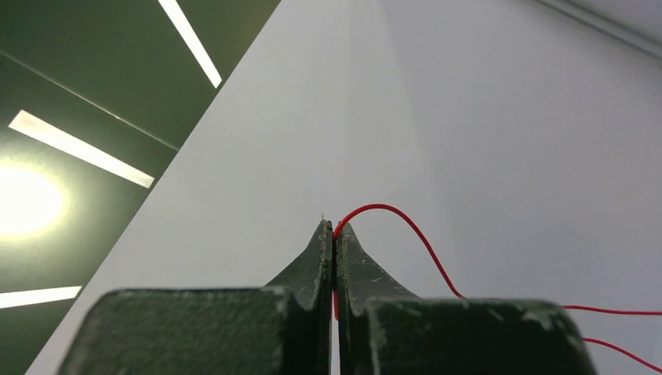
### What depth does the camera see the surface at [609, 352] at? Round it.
I'd say 59 centimeters.

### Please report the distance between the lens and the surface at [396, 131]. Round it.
It's roughly 66 centimeters from the lens.

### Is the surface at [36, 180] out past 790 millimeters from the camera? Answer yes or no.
yes

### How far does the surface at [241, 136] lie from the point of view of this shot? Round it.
Close to 66 centimeters.

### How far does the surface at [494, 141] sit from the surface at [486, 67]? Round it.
Best guess: 16 centimeters.

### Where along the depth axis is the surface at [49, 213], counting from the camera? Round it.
The camera is 159 centimeters from the surface at [49, 213].

